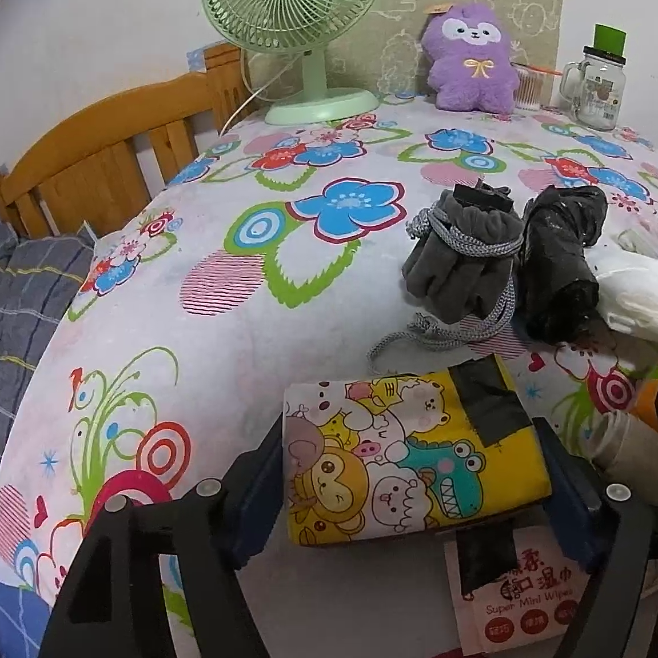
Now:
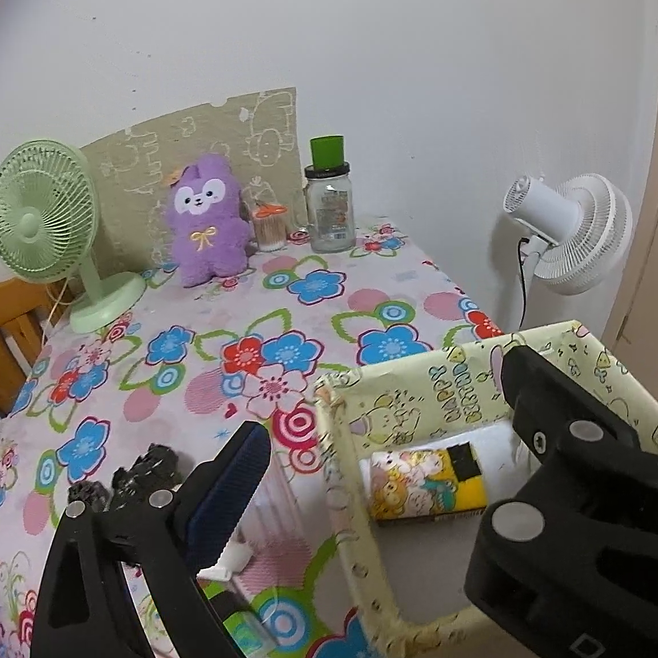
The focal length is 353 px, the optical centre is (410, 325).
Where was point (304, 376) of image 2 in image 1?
[648, 204]
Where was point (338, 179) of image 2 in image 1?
[614, 66]
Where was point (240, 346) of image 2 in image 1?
[560, 162]
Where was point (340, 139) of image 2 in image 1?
[623, 35]
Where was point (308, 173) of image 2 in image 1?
[588, 50]
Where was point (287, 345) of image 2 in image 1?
[612, 177]
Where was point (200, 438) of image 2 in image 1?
hidden
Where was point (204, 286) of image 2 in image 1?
[469, 114]
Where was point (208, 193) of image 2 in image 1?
[485, 32]
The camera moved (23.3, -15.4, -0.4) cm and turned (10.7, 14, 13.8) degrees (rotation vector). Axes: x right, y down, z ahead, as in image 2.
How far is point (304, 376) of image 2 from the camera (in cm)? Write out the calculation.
Match in image 1: (648, 204)
Lens distortion: too large to triangulate
Depth ≈ 33.7 cm
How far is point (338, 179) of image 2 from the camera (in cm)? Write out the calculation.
Match in image 1: (614, 66)
Lens distortion: too large to triangulate
Depth ≈ 49.6 cm
